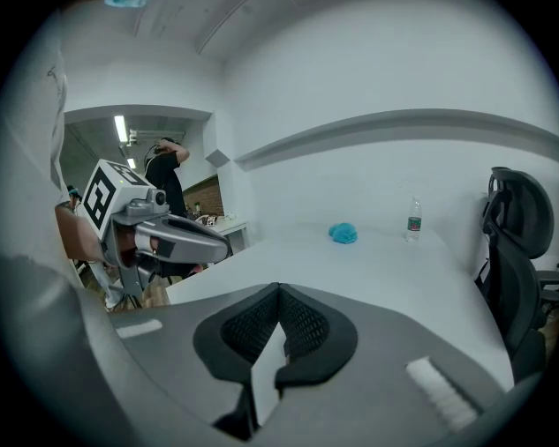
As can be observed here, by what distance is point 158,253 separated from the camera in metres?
0.112

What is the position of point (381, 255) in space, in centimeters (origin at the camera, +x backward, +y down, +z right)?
(-47.0, 13.5, 42.6)

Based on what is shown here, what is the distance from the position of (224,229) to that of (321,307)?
126.4 centimetres

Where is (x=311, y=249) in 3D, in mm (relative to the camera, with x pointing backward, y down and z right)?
(-629, 128, 153)

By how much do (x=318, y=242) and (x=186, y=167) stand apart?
11.167 ft

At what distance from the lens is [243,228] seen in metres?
1.465

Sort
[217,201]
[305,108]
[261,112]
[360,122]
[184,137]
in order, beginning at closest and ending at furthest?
[360,122], [305,108], [261,112], [217,201], [184,137]

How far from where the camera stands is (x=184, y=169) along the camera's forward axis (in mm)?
2785

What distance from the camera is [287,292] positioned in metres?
0.096

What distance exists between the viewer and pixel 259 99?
3.315 ft

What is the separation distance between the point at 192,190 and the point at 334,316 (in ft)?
12.113

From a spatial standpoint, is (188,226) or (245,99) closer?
(188,226)

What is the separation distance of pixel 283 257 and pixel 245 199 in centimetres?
118.9

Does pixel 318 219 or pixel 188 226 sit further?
pixel 318 219

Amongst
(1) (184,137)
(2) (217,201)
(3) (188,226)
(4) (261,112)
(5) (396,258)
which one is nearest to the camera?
(3) (188,226)

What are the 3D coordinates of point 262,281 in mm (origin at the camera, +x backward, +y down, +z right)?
(-449, 205, -59)

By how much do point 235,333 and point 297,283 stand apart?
388 mm

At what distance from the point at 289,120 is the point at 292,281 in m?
1.142

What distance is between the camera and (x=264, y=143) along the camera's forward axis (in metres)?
1.126

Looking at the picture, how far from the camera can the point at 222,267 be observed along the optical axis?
0.556 metres

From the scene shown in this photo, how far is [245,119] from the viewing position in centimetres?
117.7

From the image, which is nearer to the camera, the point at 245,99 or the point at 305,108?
the point at 305,108

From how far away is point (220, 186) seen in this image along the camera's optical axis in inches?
66.97
